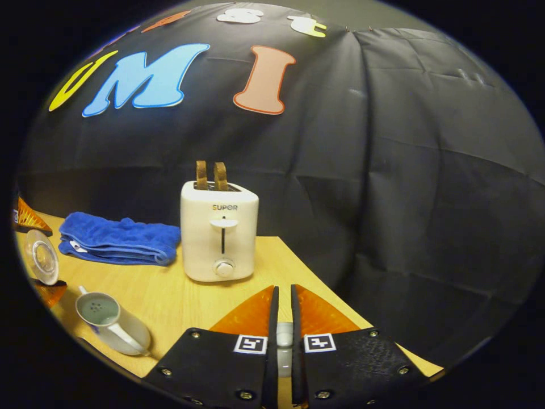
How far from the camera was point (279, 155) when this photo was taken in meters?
0.51

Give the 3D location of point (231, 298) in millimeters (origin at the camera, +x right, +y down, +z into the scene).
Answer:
(-64, 161, 240)

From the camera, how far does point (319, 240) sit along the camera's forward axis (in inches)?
21.04

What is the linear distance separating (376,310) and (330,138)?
1.848 ft

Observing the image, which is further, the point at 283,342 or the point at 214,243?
the point at 214,243

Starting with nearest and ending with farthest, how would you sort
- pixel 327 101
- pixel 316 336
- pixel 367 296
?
pixel 316 336 < pixel 367 296 < pixel 327 101

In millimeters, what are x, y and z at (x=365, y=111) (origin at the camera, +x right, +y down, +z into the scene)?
(276, -323, 431)

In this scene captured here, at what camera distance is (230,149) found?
45.5 centimetres

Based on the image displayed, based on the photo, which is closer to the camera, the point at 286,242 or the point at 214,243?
the point at 214,243

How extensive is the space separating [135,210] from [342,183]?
0.57m

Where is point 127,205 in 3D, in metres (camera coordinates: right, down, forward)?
(-0.381, 0.001, 0.368)

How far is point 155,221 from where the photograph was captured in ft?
1.35

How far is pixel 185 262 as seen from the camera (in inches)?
10.28

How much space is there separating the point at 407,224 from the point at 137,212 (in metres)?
0.66

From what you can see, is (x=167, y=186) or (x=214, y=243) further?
(x=167, y=186)

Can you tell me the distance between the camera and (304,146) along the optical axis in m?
0.52

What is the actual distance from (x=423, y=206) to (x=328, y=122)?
37.9 cm

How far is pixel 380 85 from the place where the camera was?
14.75 inches

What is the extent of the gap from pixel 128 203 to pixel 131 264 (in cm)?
21.1

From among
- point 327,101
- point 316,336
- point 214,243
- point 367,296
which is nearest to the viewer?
point 316,336

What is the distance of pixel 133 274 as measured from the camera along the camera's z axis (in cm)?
22.3

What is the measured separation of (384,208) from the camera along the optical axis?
37.8cm

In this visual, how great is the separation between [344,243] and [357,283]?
14.0 centimetres
